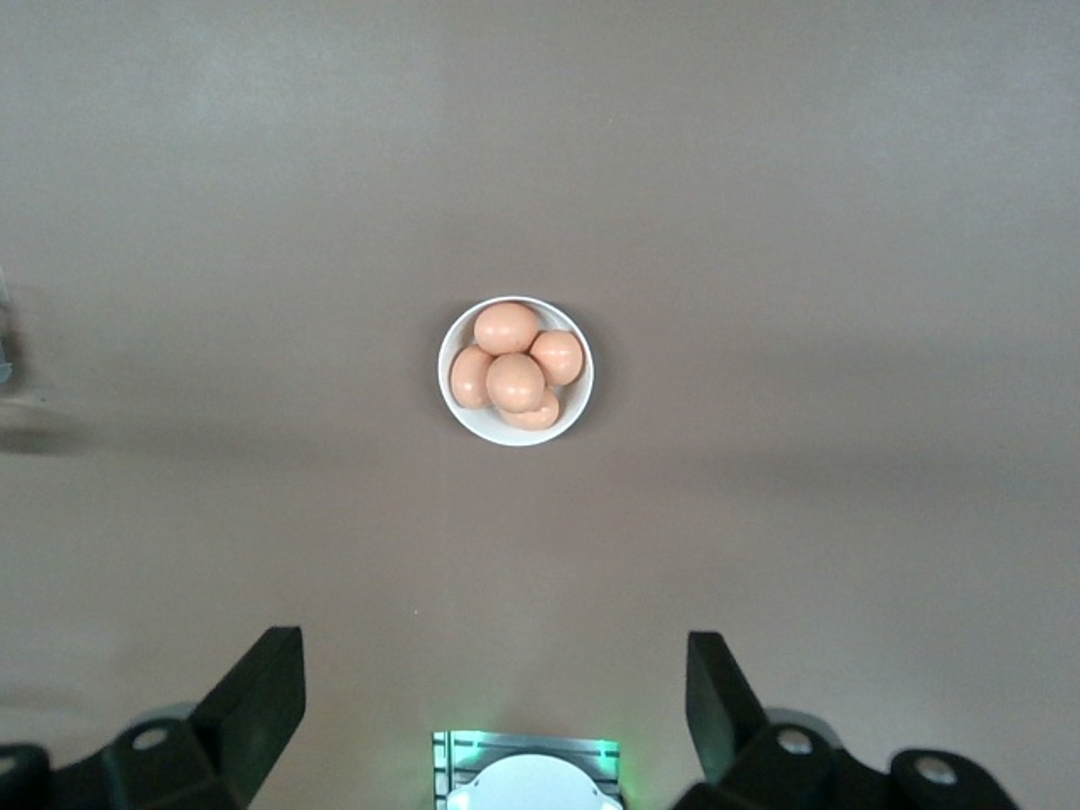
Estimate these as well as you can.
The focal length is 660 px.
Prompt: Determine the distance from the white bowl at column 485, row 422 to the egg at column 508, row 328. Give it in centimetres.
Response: I'd say 8.1 centimetres.

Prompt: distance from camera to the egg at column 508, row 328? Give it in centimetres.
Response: The camera is 48.6 centimetres from the egg at column 508, row 328.

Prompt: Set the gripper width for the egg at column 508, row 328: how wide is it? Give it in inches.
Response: About 1.9 inches across.

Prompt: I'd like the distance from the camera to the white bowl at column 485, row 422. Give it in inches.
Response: It's roughly 20.5 inches from the lens.

